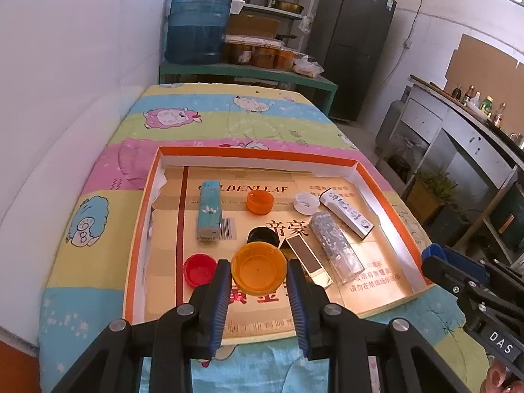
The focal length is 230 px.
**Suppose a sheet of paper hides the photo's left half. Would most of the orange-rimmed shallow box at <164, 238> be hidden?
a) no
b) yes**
b)

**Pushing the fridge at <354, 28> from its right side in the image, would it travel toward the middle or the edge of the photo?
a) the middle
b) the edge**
a)

